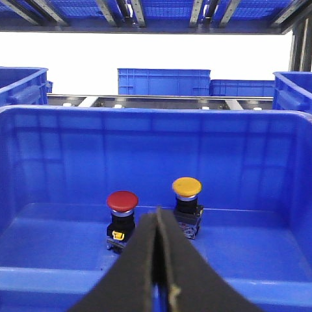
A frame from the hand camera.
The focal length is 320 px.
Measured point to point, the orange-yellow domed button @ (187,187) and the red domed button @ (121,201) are 3 in apart.
